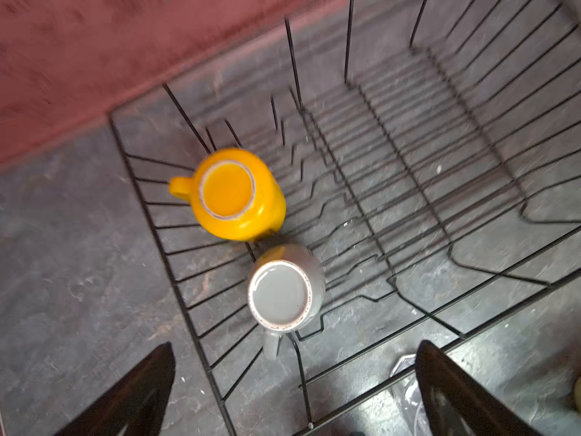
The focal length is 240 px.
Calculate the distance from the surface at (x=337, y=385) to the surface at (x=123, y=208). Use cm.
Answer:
36.8 cm
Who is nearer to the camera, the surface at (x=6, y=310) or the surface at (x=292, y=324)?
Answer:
The surface at (x=292, y=324)
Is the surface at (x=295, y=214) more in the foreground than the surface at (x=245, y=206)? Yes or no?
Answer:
No
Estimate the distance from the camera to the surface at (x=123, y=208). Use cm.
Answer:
35.5 cm
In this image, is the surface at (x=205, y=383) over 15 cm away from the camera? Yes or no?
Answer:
Yes
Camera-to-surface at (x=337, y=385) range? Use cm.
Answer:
30.4 cm
